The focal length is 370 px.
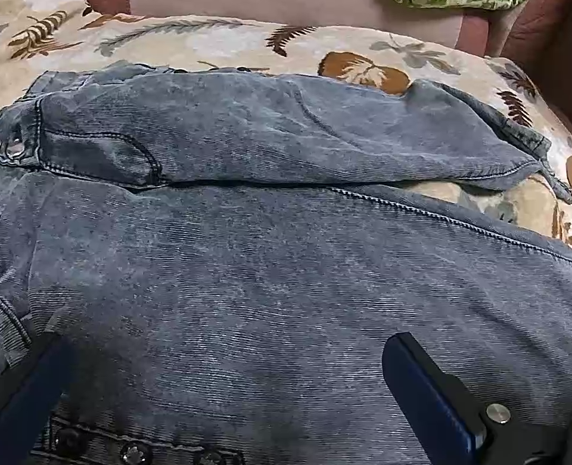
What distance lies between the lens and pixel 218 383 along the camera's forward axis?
15.5cm

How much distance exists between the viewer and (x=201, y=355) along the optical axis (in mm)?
161

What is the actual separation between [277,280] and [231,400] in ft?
0.239

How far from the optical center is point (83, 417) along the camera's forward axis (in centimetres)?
12.3

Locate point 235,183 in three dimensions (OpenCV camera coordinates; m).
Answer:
(-0.034, -0.033, 0.241)

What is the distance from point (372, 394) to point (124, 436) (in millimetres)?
115

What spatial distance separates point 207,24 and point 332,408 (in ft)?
1.625

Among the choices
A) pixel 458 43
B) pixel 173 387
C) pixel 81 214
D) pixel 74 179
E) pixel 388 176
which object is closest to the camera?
pixel 173 387

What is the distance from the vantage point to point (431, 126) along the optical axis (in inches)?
12.33

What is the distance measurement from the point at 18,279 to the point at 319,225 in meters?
0.178

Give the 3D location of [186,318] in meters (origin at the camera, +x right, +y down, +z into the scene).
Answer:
(-0.048, 0.042, 0.171)

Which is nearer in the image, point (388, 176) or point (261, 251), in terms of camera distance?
point (261, 251)

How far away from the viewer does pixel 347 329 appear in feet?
0.626

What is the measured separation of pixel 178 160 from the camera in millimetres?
220

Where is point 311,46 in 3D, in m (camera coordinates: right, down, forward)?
(0.043, -0.251, 0.453)

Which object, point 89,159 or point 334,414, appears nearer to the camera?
point 334,414

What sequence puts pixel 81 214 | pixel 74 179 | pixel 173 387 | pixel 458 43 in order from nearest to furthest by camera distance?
pixel 173 387, pixel 81 214, pixel 74 179, pixel 458 43

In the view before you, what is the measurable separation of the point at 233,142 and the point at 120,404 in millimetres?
164

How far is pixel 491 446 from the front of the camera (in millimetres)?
61

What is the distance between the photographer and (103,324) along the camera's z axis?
0.479 feet

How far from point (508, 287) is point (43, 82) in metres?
0.447

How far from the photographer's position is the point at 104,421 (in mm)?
124

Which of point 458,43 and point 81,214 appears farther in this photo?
point 458,43
